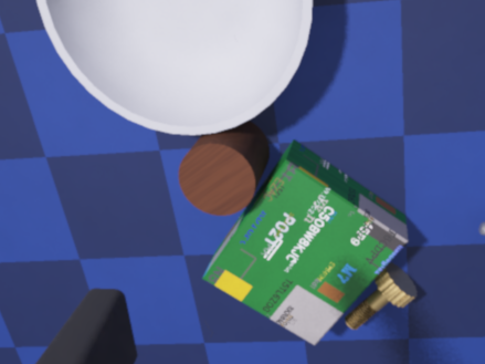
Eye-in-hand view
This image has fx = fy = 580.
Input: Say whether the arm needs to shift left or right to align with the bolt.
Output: Right
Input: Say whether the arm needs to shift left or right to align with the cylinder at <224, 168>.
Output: Left
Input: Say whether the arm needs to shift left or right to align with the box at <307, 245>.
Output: Left
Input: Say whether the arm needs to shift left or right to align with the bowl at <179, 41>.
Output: Left
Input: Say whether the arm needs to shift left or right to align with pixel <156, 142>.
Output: Left
